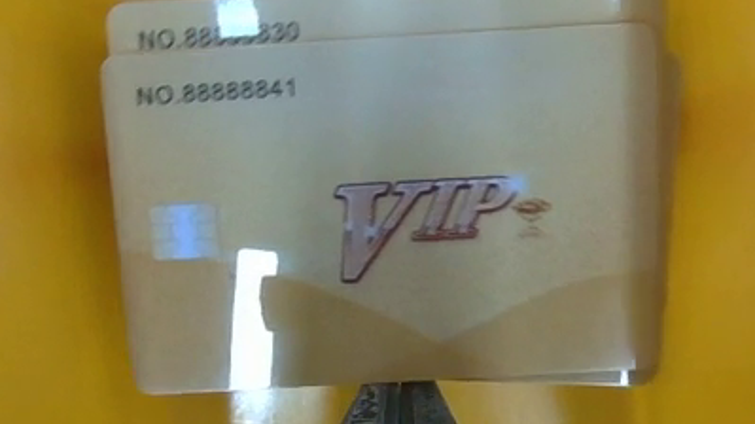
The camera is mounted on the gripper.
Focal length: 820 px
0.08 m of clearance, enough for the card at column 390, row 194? yes
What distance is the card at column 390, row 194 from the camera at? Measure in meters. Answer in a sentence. The z-distance from the camera to the card at column 390, row 194 is 0.123 m.
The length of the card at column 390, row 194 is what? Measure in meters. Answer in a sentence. The estimated length of the card at column 390, row 194 is 0.085 m.
